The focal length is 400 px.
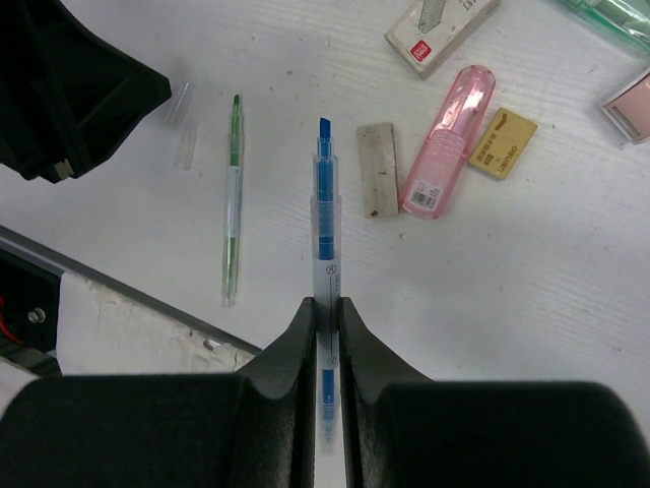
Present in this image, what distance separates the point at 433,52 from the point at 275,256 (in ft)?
0.51

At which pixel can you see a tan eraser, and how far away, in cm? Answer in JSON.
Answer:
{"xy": [379, 168], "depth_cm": 23.1}

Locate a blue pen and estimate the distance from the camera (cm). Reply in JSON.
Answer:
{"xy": [324, 203], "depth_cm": 12.6}

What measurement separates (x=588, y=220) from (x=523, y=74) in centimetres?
8.5

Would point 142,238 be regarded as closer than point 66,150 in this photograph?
No

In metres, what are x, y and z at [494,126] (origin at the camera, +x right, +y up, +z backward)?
(0.085, 0.065, -0.209)

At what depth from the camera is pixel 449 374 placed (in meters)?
0.25

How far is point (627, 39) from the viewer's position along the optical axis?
0.19 metres

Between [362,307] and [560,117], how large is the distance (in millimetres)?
157

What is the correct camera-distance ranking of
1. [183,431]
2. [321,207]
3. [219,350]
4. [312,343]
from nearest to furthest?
[183,431] → [312,343] → [321,207] → [219,350]

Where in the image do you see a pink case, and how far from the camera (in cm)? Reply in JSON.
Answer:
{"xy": [447, 142], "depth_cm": 21.5}

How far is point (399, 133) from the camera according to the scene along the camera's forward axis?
0.769 ft

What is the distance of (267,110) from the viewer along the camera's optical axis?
0.26 m

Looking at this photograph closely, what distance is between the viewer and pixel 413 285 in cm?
24.9

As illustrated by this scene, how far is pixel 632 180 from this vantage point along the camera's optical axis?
8.05 inches

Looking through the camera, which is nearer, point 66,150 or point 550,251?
point 66,150

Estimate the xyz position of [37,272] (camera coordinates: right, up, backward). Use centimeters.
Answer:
(-24.6, -1.9, -32.7)

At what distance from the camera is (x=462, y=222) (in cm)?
23.3

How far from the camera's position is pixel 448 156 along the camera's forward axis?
21.7 cm

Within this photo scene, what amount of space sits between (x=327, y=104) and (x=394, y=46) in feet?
0.17
